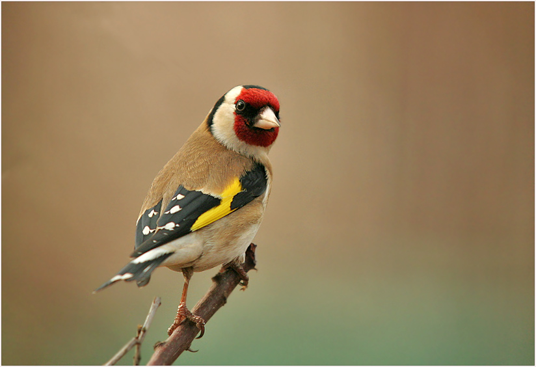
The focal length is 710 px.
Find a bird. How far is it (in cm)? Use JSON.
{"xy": [208, 196], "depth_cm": 27.8}
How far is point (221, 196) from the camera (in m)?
0.282
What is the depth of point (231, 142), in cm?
30.1
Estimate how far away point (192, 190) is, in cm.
27.7
